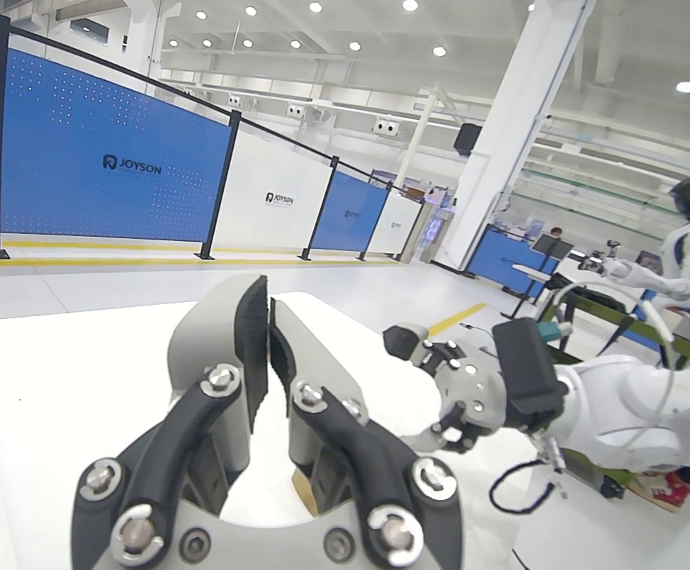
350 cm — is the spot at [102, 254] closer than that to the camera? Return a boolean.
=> true
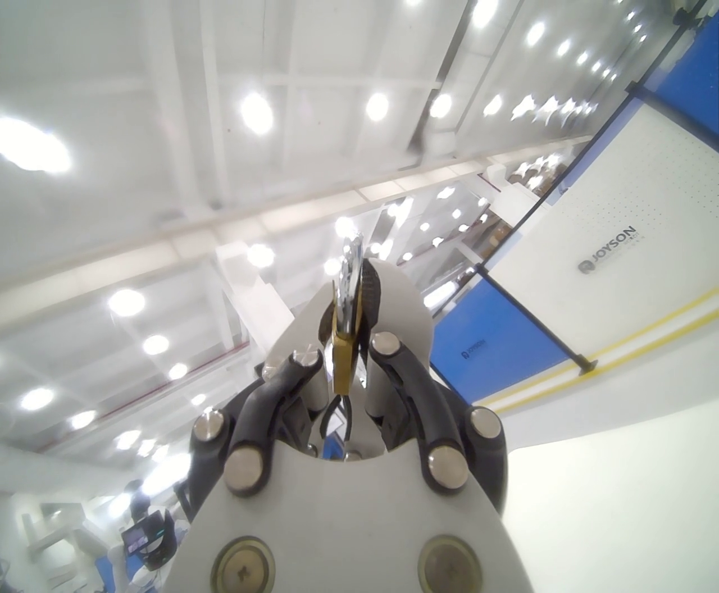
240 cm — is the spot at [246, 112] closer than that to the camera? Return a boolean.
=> false
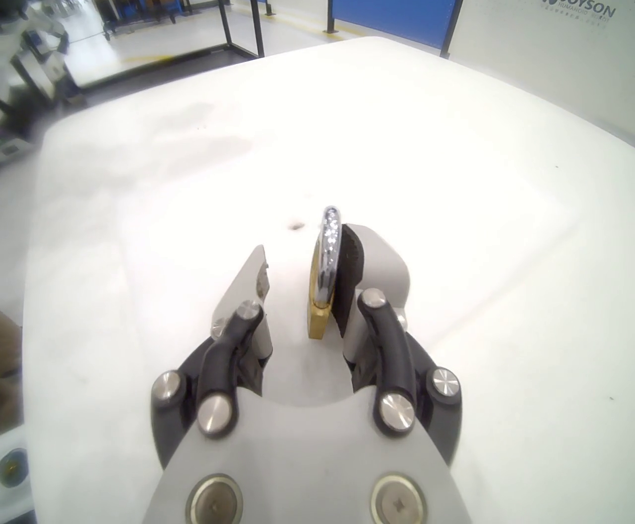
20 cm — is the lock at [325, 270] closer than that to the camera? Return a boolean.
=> true
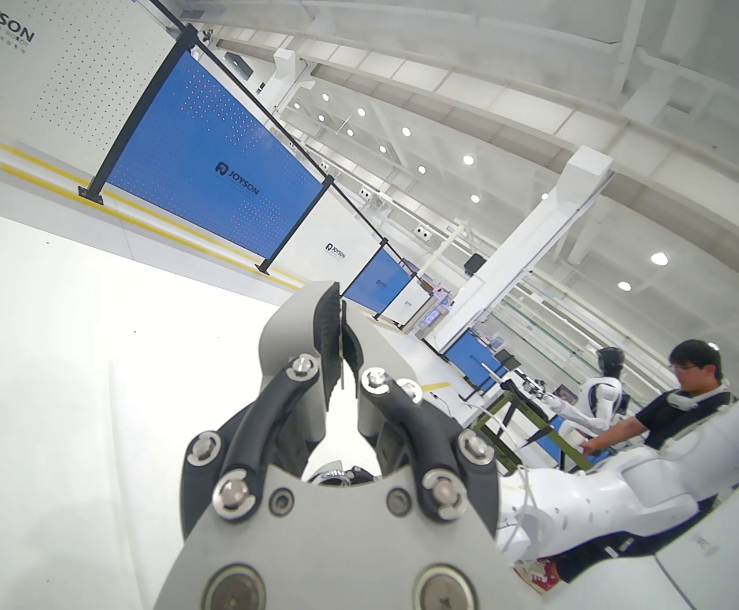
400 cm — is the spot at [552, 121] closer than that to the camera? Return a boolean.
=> false
